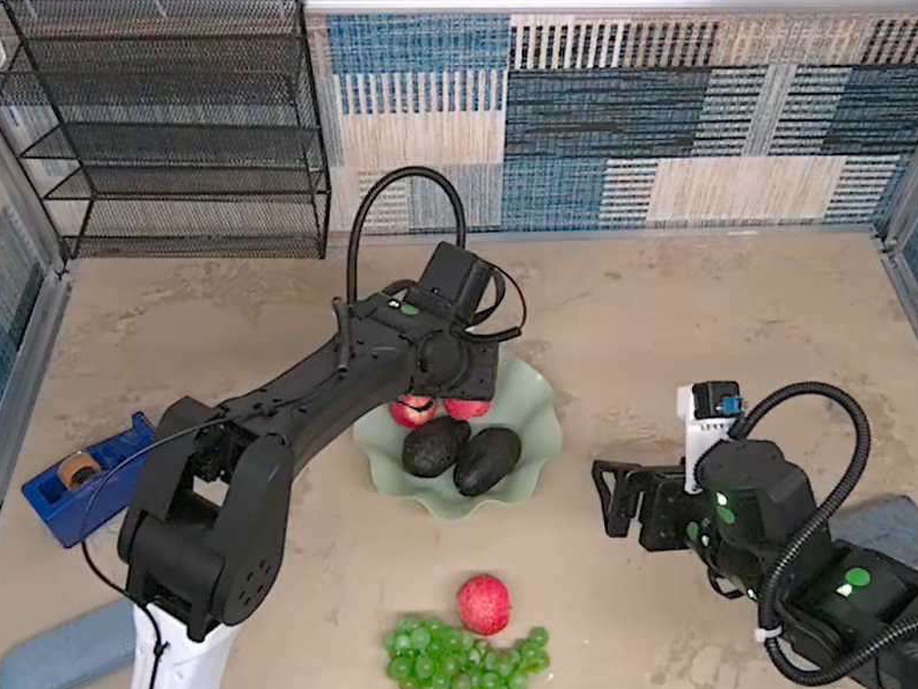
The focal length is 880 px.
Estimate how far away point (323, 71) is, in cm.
106.6
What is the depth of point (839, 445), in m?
1.03
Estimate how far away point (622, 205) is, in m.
1.25
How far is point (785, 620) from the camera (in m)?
0.60
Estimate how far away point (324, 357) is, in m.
0.66
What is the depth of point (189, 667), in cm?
58.2
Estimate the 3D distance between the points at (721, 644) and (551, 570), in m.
0.18
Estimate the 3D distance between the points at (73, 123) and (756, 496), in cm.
93.0
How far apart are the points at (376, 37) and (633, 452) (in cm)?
57.1
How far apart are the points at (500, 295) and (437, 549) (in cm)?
29.8
